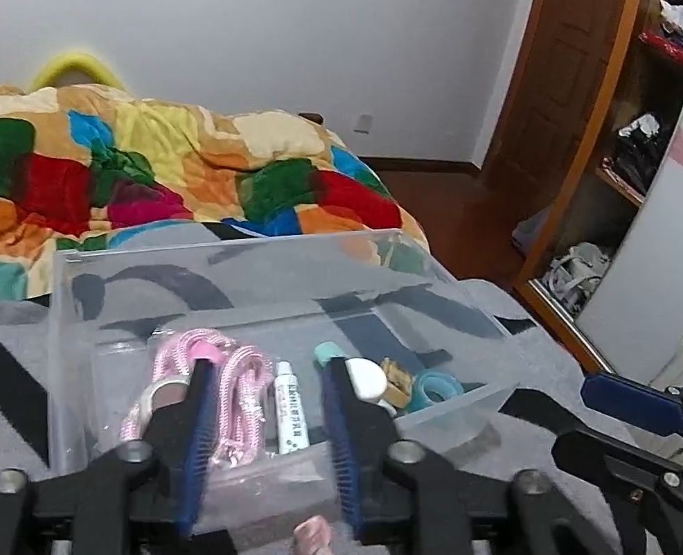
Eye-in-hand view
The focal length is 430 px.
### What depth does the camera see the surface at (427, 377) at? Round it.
0.29m

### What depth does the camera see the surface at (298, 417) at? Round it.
0.24m

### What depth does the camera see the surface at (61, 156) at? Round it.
0.54m

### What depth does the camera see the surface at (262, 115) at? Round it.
0.87m

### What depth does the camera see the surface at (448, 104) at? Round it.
2.19m

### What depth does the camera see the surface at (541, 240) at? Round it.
1.45m

